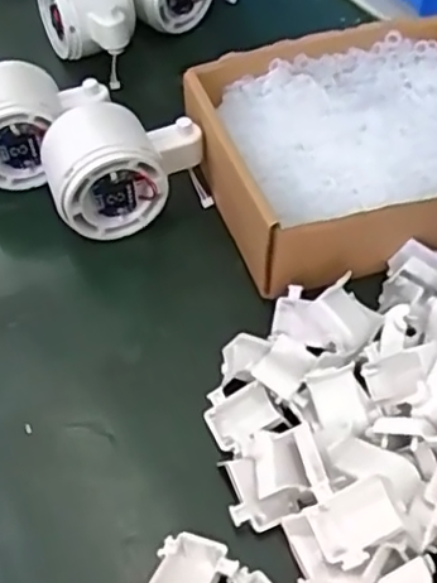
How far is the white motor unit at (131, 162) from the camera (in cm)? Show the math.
Edges: (40, 156), (203, 156)
Real size ≈ 8.7 cm
Size in pixels = 203 - 40 = 163 px
Focal length ≈ 730 px
Distance = focal length × real size / size in pixels = 730 × 8.7 / 163 = 39.0 cm
